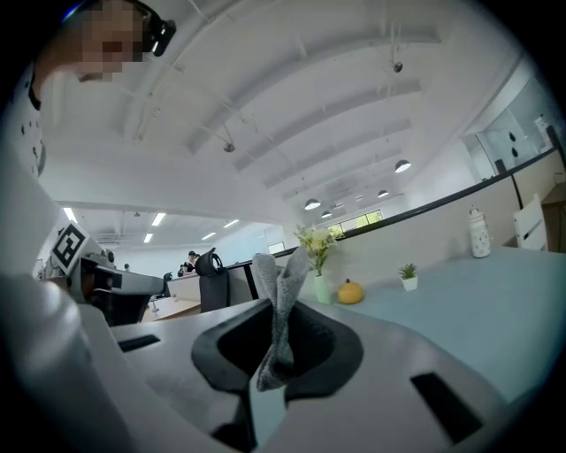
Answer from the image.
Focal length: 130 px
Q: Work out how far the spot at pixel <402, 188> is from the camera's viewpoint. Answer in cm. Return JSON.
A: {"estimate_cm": 442.1}
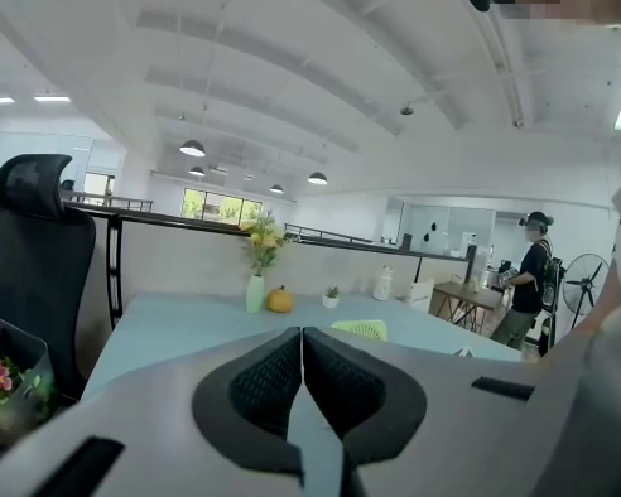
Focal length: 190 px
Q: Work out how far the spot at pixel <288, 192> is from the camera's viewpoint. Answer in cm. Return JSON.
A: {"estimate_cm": 623.3}
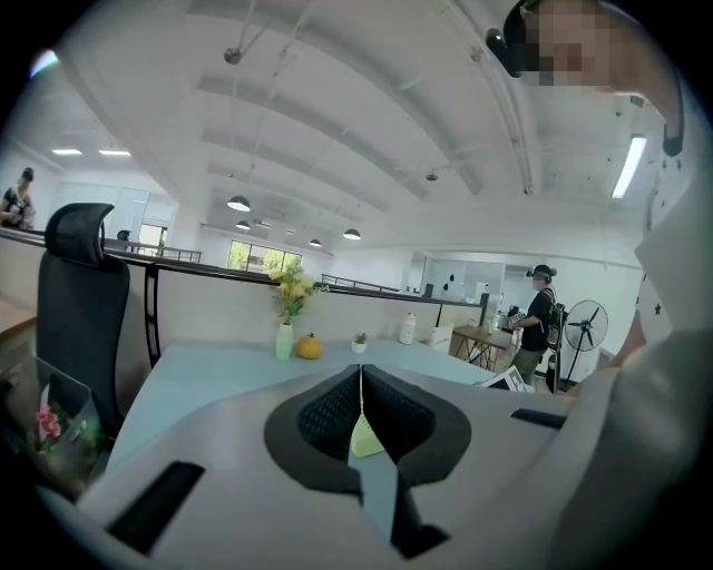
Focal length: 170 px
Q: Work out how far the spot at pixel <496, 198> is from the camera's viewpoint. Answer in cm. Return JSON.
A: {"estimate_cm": 282.5}
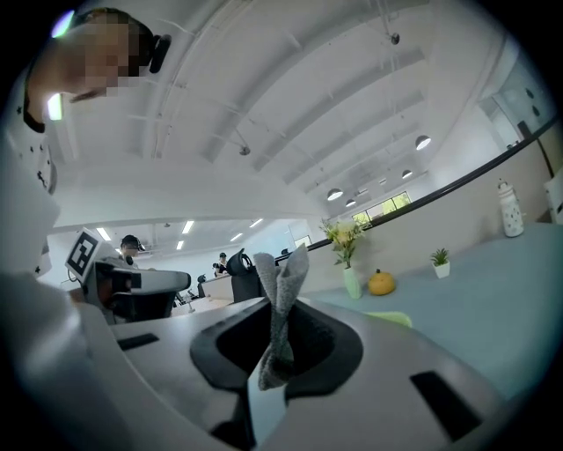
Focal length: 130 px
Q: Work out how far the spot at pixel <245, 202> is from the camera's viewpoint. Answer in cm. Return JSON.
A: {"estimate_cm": 318.6}
